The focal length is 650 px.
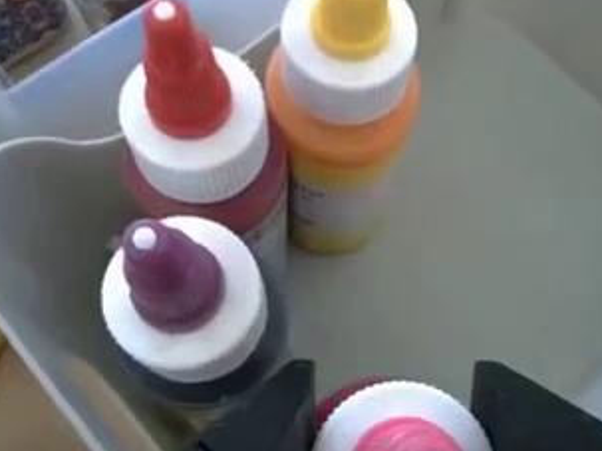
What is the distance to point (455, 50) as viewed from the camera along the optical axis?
0.789 ft

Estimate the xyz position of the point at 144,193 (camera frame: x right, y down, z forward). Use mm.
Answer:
(-32, -6, 134)

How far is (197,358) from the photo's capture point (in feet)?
0.343

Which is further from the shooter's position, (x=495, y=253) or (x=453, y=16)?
(x=453, y=16)

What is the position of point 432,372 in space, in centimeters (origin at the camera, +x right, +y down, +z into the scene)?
(4.2, 4.7, 19.9)

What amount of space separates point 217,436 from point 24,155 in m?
0.095

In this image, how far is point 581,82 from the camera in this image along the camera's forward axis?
23.2 centimetres

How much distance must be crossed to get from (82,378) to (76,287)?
1.61 inches

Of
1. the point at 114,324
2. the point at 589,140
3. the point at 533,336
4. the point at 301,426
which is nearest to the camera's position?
the point at 301,426

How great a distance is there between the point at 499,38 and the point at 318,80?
14.1cm

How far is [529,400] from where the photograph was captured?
0.085 metres

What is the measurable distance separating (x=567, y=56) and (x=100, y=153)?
0.166 meters

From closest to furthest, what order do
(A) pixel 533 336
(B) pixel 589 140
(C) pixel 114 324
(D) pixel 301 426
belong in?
(D) pixel 301 426 < (C) pixel 114 324 < (A) pixel 533 336 < (B) pixel 589 140

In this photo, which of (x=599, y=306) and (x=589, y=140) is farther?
(x=589, y=140)

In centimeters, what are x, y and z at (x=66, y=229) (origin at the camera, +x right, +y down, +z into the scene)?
(-6.0, 0.1, 16.8)

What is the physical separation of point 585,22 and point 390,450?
184mm

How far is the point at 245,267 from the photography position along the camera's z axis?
0.358 ft

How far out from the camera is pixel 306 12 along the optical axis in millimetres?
126

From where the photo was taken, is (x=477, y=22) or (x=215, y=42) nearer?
(x=215, y=42)

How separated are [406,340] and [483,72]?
10.4 cm

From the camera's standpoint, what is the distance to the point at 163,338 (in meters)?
0.106

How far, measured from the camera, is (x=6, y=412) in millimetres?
199

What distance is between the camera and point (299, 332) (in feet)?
0.670
